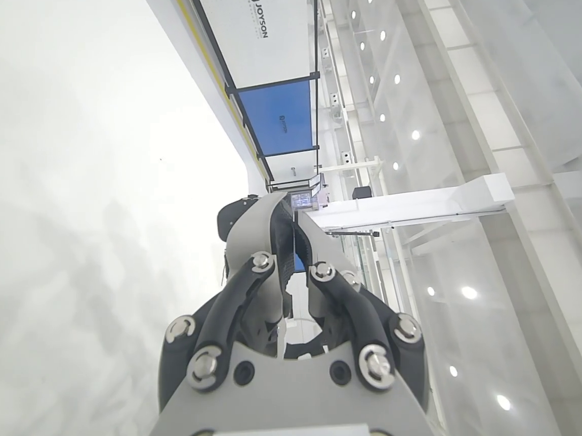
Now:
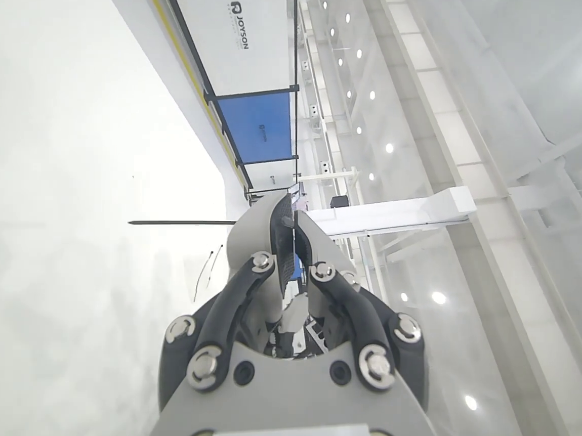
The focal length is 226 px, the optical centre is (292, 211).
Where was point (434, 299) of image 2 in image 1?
[465, 294]
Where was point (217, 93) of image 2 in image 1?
[237, 86]
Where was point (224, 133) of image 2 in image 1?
[245, 126]
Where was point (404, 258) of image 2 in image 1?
[430, 251]
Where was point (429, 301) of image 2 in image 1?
[458, 296]
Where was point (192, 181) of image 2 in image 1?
[216, 168]
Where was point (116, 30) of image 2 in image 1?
[139, 11]
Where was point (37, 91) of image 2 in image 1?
[65, 68]
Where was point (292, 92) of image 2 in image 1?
[312, 80]
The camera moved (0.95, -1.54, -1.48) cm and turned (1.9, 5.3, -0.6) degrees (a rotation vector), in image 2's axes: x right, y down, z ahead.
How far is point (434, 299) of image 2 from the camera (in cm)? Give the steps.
Match in image 1: (465, 294)
Lens distortion: small
Corrected for the turn = (465, 294) rotated by (-1.9, -5.3, 0.6) degrees = (435, 299)
Disparity in x = 435 - 434 = 1 px, too small to triangulate
Estimated depth ~ 426.6 cm
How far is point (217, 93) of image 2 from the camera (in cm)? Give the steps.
Match in image 1: (237, 86)
Lens distortion: small
Corrected for the turn = (237, 86) rotated by (-1.9, -5.3, 0.6) degrees = (217, 92)
Disparity in y = 92 - 93 = -1 px, too small to triangulate
Estimated depth ~ 245.5 cm
